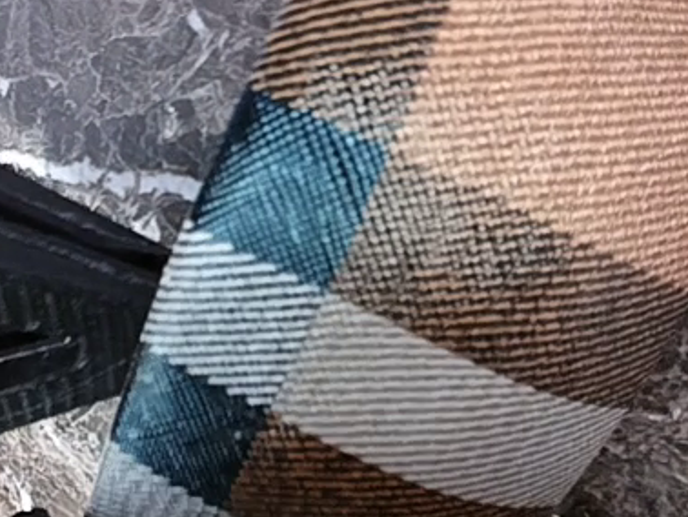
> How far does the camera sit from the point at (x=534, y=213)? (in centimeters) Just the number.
6.2
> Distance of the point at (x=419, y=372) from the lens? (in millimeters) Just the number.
66
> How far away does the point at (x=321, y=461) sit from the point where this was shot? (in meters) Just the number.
0.070
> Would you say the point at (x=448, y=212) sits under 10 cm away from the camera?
Yes
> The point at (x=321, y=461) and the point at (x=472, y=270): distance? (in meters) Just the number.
0.028
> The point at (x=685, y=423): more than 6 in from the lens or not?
No
